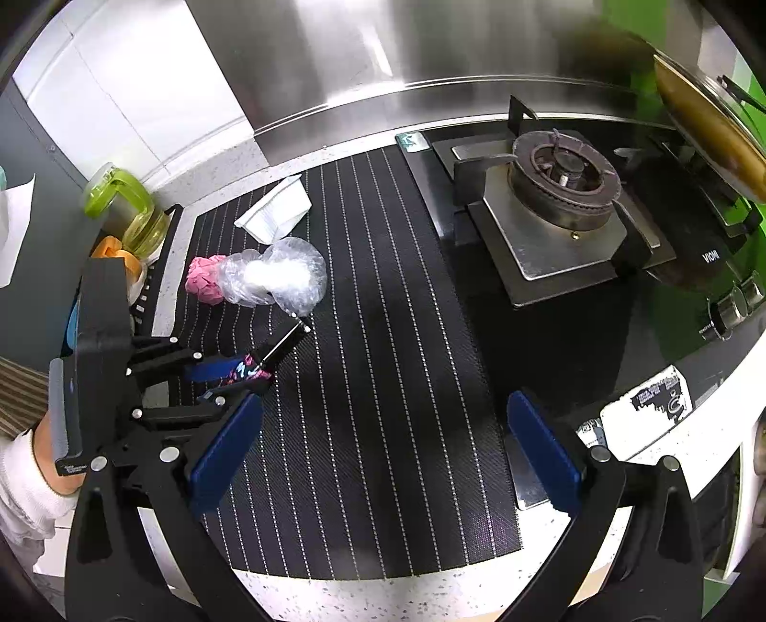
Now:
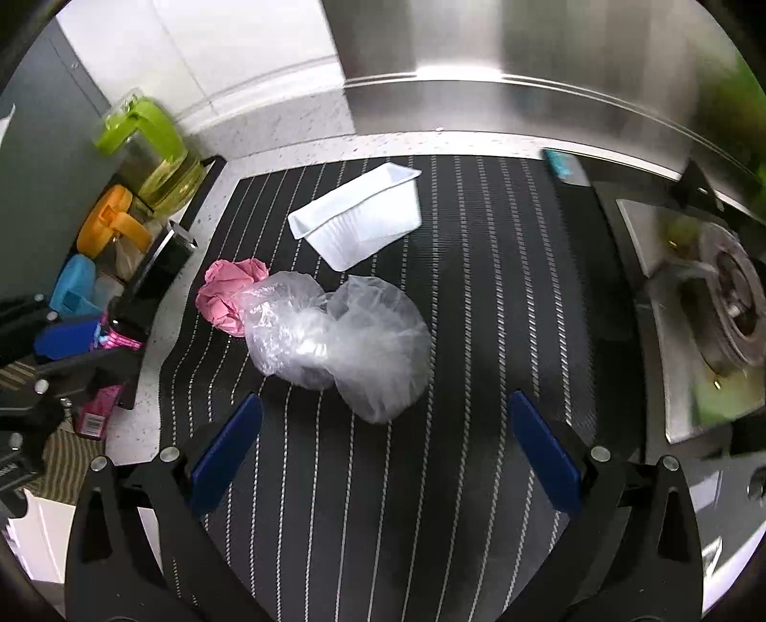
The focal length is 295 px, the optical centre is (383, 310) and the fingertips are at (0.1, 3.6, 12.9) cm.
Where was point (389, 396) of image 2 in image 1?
[307, 295]
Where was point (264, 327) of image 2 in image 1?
[229, 273]
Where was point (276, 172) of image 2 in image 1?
[221, 205]
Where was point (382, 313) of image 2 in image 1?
[290, 251]
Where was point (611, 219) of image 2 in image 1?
[446, 163]
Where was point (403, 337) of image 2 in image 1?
[306, 260]
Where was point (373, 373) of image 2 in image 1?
[295, 284]
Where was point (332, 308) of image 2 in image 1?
[265, 257]
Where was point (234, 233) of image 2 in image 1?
[202, 247]
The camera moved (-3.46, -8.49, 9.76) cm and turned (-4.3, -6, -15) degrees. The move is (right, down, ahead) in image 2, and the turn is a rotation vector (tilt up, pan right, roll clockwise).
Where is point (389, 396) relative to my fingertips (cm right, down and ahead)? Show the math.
Same point in image 1: (307, 295)
Lens distortion: small
Without the rotation = (307, 295) rotated by (4.3, 6, 15) degrees = (348, 258)
Parallax in y = 258 - 396 = -138 px
Pixels from centre = 258 - 310 = -52 px
Depth = (focal length · move down - pixels from centre · move ahead) / parallax = (295 · (-8.49) - (-52) · 9.76) / (-138) = (-2504.55 - (-507.52)) / (-138) = -1997.03 / (-138) = 14.5 cm
Right of the camera = (x - centre x) · depth / focal length = (389 - 383) · 14.5 / 295 = 0.3 cm
Down from the camera = (y - centre y) · depth / focal length = (396 - 310) · 14.5 / 295 = 4.2 cm
Offset = (right, down, depth) - fingertips = (0.3, 4.2, 14.5) - (0.1, 3.6, 12.9) = (0.2, 0.6, 1.6) cm
Would closing now pinch that exact spot? maybe
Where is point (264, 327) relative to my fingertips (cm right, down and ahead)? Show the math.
Same point in image 1: (229, 273)
Lens distortion: too large to triangulate
Estimated depth ≈ 14.3 cm
Right of the camera ≈ -6.1 cm
Down from the camera ≈ 0.9 cm
Offset = (right, down, depth) - fingertips = (-6.1, 0.9, 14.3) - (0.1, 3.6, 12.9) = (-6.2, -2.7, 1.4) cm
Would closing now pinch that exact spot? no
